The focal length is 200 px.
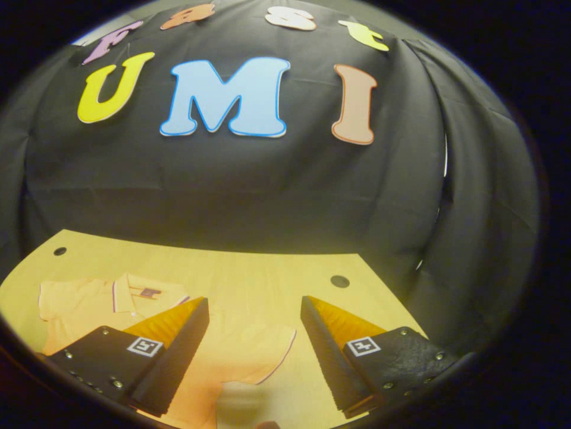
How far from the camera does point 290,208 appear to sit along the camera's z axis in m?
0.534

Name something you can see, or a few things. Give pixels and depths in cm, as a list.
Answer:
- table (244,269): 44.1 cm

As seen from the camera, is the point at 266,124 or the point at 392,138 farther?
the point at 392,138

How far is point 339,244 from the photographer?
0.600 metres

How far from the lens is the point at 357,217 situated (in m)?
0.580

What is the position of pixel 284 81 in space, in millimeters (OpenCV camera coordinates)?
(16, -416, 404)

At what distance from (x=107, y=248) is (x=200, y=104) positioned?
0.534 metres

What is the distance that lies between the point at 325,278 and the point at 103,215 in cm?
72.1

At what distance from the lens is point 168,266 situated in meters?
0.382

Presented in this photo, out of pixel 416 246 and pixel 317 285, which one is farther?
pixel 416 246

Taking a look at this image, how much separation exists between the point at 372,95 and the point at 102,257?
0.961m

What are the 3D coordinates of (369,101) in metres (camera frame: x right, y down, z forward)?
(0.279, -0.391, 0.449)

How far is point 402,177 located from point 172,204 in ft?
2.342

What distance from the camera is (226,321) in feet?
0.923

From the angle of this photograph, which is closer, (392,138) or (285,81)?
(285,81)

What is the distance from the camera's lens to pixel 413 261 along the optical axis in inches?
22.14

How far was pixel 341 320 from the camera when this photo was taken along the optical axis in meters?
0.103

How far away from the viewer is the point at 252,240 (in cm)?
54.3
